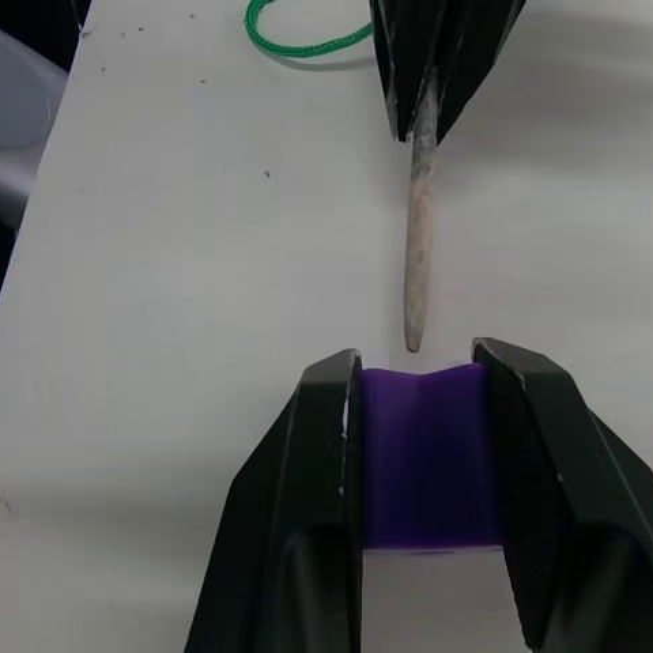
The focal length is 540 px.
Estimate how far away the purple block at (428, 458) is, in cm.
7.9
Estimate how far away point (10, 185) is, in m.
0.300
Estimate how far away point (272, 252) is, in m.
0.123
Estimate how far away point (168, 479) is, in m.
0.107
